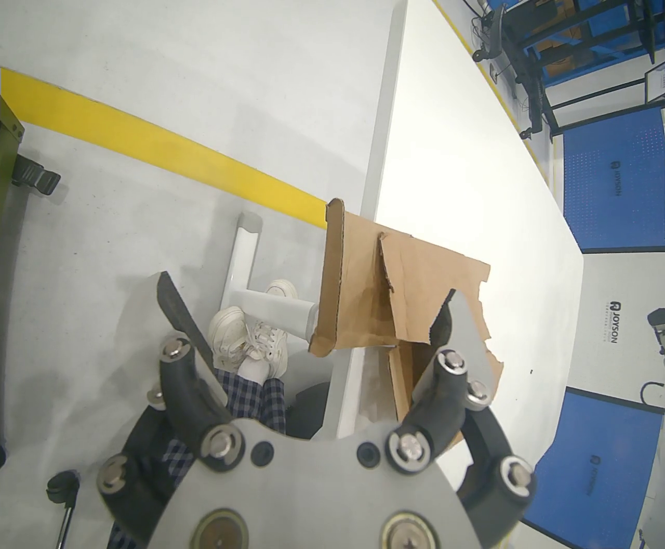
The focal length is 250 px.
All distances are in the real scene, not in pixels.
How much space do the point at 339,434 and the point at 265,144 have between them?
0.809m

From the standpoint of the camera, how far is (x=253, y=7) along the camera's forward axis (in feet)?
2.345

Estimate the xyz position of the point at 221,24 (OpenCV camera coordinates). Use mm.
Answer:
(-279, -736, 665)

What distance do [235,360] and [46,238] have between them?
1.555 ft

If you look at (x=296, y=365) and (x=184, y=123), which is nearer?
(x=184, y=123)

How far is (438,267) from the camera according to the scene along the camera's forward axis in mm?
192

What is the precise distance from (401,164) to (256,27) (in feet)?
3.045

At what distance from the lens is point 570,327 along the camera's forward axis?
0.657m

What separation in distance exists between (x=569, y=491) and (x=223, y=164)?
13.253 feet

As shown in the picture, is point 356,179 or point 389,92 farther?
point 356,179

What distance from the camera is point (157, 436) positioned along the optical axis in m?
0.075

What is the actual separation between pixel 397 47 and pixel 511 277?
11.59 inches

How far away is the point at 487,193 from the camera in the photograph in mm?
250

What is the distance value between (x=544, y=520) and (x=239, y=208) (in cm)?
411.2

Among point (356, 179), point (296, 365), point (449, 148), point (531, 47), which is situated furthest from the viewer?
point (531, 47)

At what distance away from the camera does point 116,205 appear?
0.553 metres

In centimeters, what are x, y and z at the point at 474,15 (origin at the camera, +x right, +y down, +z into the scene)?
(115.7, -194.5, 163.5)

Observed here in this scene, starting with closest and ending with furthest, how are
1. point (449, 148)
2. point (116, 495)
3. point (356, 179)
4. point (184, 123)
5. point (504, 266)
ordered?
1. point (116, 495)
2. point (449, 148)
3. point (504, 266)
4. point (184, 123)
5. point (356, 179)

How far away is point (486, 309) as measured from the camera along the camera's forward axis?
10.48 inches

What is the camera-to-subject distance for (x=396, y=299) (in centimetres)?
15.5

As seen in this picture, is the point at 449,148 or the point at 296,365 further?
the point at 296,365

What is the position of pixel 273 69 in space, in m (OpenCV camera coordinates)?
(-0.142, -0.665, 0.760)

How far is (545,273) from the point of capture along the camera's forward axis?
43.5 centimetres
